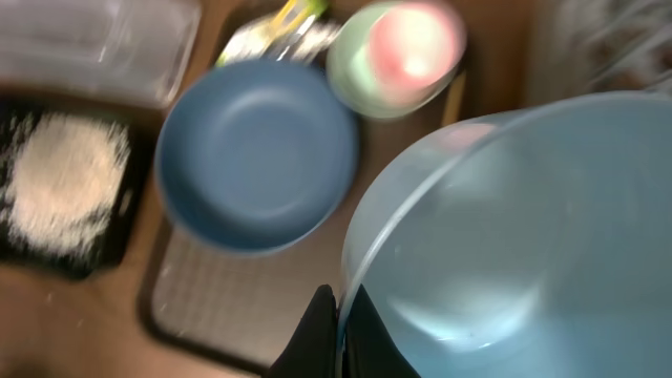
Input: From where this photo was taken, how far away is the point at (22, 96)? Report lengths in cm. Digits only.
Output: 43.2
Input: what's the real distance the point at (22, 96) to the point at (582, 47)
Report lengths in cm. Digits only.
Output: 66.1
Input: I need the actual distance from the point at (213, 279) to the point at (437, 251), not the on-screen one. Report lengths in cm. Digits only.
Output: 30.1
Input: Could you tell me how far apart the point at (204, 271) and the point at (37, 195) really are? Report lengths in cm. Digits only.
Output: 23.7
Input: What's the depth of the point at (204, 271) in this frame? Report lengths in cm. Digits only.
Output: 36.7
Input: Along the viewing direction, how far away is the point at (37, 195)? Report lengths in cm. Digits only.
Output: 40.8
